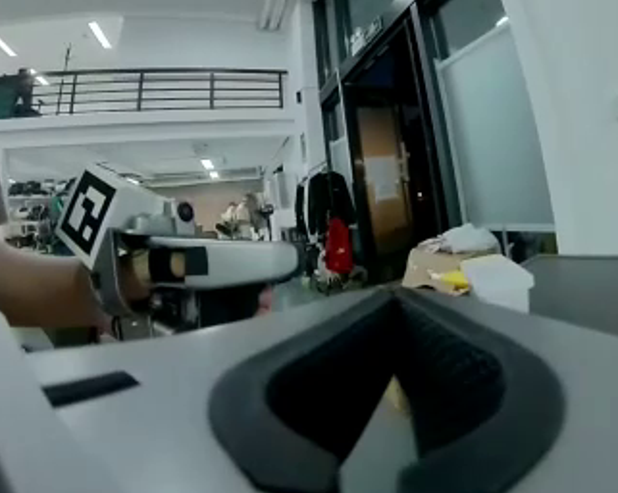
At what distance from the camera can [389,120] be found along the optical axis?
10.993ft

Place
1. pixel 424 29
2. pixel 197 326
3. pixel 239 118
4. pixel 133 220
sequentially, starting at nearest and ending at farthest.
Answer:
pixel 133 220 → pixel 197 326 → pixel 424 29 → pixel 239 118

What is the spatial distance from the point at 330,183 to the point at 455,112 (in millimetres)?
1909

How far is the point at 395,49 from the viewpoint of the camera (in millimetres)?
2279

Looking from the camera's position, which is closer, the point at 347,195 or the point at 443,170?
the point at 443,170

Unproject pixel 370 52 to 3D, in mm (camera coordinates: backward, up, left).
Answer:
(-2493, 1977, -562)

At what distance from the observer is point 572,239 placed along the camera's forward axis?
84.2 centimetres

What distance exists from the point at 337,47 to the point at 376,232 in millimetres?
2567

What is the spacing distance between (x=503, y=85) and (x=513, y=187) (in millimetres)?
625

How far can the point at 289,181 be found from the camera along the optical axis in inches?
199.41

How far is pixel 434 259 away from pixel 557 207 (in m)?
0.765

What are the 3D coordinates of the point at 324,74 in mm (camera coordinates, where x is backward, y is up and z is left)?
(-4015, 2646, -130)

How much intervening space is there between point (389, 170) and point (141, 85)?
4567 millimetres

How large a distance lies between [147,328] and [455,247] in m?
1.522

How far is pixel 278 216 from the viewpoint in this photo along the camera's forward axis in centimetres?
482.6

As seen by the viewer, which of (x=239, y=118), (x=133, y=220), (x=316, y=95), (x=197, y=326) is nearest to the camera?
(x=133, y=220)

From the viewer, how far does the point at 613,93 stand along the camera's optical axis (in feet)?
1.678

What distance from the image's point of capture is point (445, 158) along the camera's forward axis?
5.935 feet

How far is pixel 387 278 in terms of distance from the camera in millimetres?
3509

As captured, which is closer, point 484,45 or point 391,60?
point 484,45

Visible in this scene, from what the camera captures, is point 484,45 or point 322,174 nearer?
point 484,45

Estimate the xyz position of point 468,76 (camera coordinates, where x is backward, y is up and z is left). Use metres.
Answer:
(-1.455, 1.077, -1.023)

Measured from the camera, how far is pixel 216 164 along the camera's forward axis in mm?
5601
